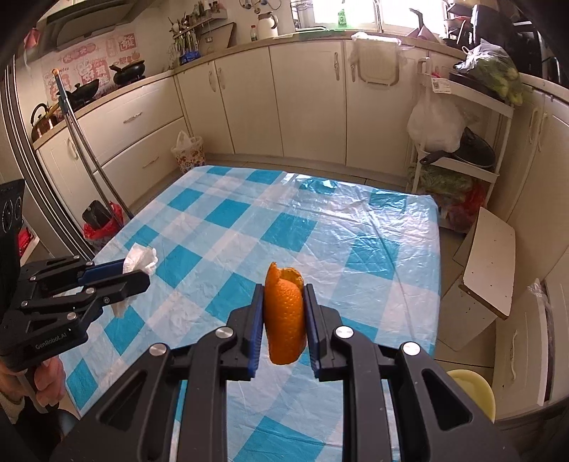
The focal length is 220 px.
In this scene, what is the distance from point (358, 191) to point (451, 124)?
551 millimetres

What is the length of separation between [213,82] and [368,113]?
89.6 cm

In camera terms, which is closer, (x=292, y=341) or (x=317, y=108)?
(x=292, y=341)

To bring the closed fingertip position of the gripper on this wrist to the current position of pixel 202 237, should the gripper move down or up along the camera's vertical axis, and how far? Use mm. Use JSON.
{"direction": "up", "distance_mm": 39}

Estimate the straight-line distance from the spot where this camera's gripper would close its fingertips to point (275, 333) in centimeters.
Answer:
3.4

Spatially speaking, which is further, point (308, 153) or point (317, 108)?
point (308, 153)

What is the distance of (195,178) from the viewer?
0.420 meters

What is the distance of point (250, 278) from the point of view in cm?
23.6

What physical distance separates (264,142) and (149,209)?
98.3 cm

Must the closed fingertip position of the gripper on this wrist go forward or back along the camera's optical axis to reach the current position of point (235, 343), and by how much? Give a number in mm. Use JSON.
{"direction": "back", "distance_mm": 54}

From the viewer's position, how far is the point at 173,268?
257 mm

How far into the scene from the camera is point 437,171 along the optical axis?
64.0 centimetres

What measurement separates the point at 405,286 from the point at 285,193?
0.719ft

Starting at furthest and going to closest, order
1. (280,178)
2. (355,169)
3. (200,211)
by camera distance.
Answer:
(355,169) → (280,178) → (200,211)

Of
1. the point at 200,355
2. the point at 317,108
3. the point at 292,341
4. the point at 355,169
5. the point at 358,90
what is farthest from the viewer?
the point at 355,169

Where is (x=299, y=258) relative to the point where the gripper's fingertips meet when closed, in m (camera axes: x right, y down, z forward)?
(0.016, -0.014, 0.117)

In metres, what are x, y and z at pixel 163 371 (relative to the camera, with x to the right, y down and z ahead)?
(-0.040, 0.044, 0.054)

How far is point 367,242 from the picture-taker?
0.247 metres

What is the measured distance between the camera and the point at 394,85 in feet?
2.125

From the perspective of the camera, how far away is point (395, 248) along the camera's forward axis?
0.234m

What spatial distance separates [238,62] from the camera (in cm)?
86.2

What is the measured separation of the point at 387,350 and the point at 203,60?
1461 millimetres

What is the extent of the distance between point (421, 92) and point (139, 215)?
932 millimetres

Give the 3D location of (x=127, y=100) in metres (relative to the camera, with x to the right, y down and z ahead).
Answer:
(-0.908, -0.800, 0.828)

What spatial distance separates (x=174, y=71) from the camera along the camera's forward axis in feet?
3.291

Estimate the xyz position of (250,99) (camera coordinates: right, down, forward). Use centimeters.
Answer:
(-18.8, -76.5, 101.5)

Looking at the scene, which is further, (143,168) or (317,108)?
(143,168)
